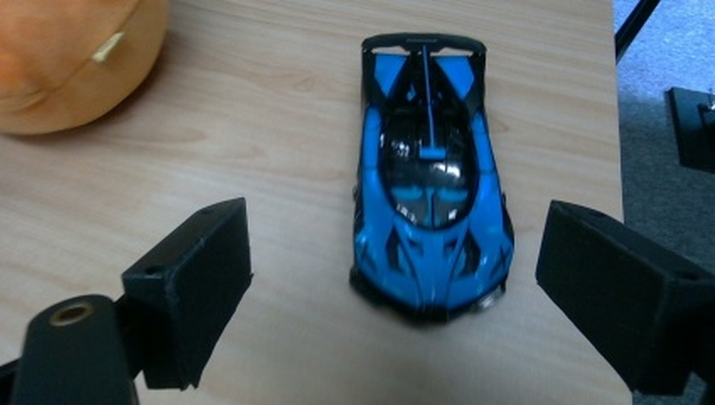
Q1. As a diptych made by cutting this image in two, which panel shows the orange plush toy, left or right?
A1. left

Q2. Were this image turned on its side clockwise, would the small yellowish sewn tag @ [108, 46] be shown above or below the toy car?
A2. above

Q3. If something is placed just left of the orange plush toy in the picture, is it on the side of the orange plush toy that faces the toy car?
A3. no

Q4. Which half of the photo could you skip when looking for the small yellowish sewn tag @ [108, 46], right or left?
A4. right

